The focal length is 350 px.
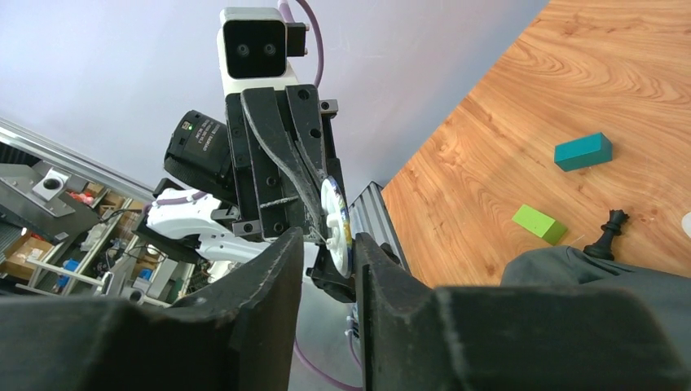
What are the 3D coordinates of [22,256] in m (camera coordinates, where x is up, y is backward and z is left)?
(-0.595, -3.284, 3.033)

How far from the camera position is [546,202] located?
0.426 m

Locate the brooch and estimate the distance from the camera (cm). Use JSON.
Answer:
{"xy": [335, 219], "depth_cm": 14.9}

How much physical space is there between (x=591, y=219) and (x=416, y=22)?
46.2cm

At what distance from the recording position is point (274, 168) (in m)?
0.228

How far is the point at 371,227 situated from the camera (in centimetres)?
73.2

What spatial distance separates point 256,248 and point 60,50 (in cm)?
49.5

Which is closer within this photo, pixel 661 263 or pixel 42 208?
pixel 661 263

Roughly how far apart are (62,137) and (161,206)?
15.14 inches

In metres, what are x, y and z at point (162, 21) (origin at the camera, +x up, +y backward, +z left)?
(0.294, -0.592, 0.307)

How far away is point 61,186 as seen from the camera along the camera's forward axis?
0.711m

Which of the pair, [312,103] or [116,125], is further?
[116,125]

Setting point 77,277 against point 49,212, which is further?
point 77,277

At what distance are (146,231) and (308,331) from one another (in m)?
0.400

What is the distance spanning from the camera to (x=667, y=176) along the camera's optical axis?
1.088 feet

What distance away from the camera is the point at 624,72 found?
42.1 cm

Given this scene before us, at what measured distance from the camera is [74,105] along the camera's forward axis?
654 mm

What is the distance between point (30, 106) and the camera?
0.648 meters
